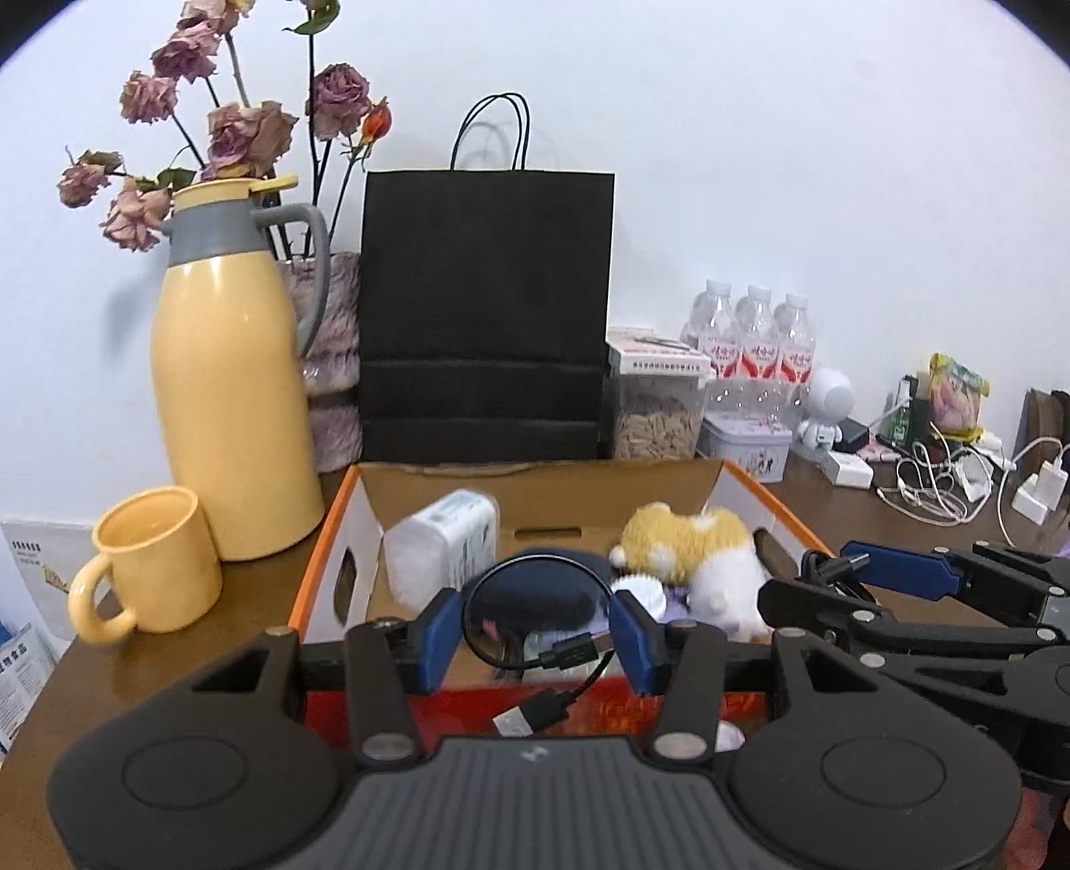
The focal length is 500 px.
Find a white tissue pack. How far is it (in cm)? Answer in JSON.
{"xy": [442, 543], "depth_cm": 31.4}
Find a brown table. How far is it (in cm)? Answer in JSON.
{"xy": [870, 523], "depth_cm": 48.0}
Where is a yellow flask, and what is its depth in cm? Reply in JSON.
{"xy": [228, 402], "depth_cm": 32.4}
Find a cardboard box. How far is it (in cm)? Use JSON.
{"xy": [549, 479], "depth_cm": 41.6}
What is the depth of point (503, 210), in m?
0.44
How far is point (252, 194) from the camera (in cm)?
29.6
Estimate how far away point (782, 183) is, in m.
0.53
